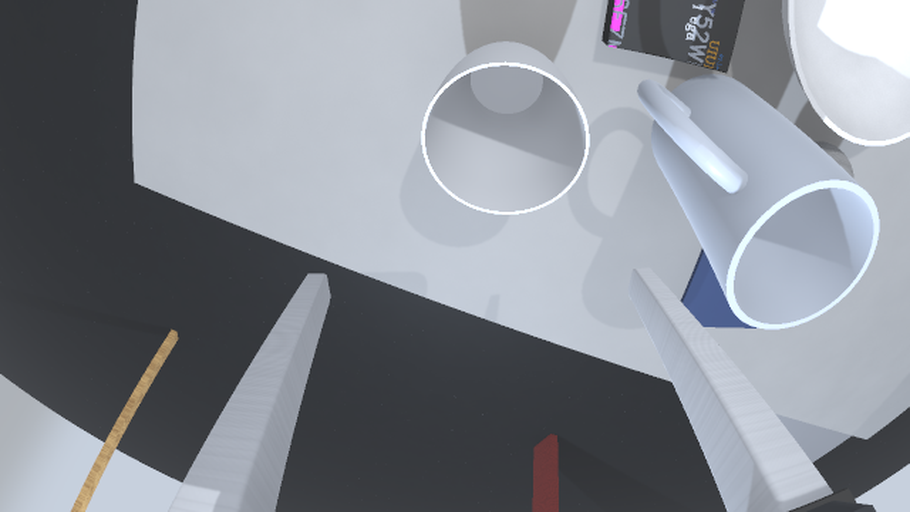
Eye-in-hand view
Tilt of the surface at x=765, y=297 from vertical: 0 deg
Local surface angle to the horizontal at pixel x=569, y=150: 87 deg
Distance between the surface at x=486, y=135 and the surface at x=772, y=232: 15 cm
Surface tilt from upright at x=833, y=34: 90 deg
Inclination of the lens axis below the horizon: 51 deg
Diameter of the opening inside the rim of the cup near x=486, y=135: 6 cm
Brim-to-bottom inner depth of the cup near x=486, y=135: 8 cm
